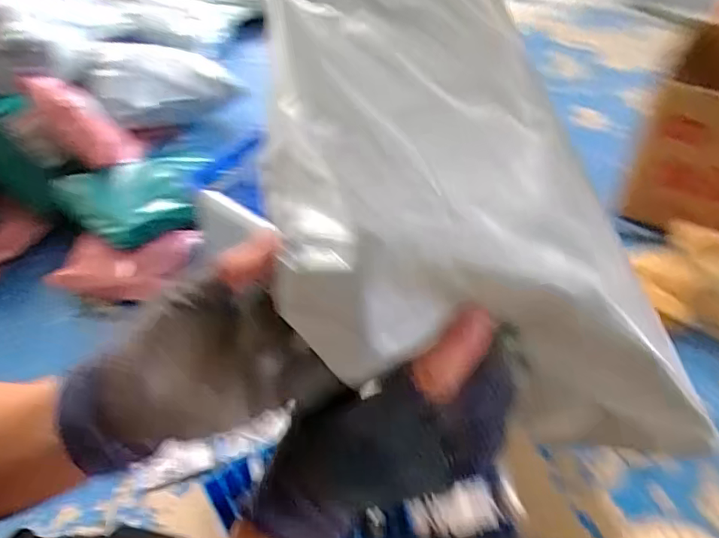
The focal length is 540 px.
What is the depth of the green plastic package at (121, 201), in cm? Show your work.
Edge pixels: (53, 194), (209, 161)
Real span ≈ 31.9 cm
Span in the image = √((209 - 53)² + (194 - 161)²) = 159 px
Distance = focal length · real span / span in the image = 540 · 31.9 / 159 = 108.3 cm
